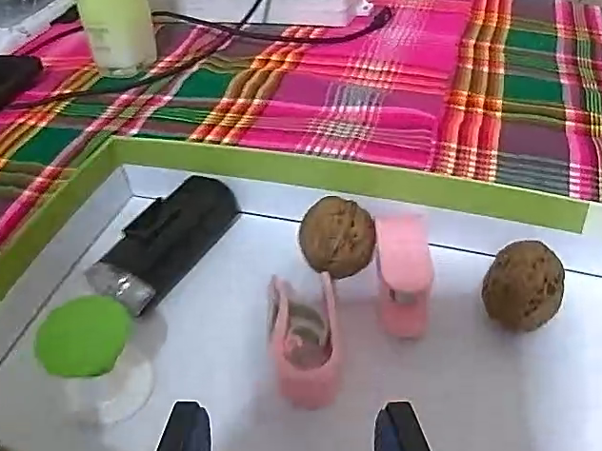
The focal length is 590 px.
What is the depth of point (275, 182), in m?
0.24
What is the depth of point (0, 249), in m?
0.27
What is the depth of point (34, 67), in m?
0.39
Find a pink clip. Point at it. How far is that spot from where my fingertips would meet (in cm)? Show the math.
Where the fingertips would meet: pixel (291, 434), depth ≈ 12.9 cm
Pink clip: pixel (404, 264), depth ≈ 19.3 cm
Forward = object depth − fingertip depth = 19.3 − 12.9 = 6.4 cm
Right of the fingertips ≈ 3.8 cm
Down from the fingertips ≈ -3.9 cm
Straight-line distance = √(forward² + right² + down²) = √(6.4² + 3.8² + (-3.9)²) = 8.4 cm
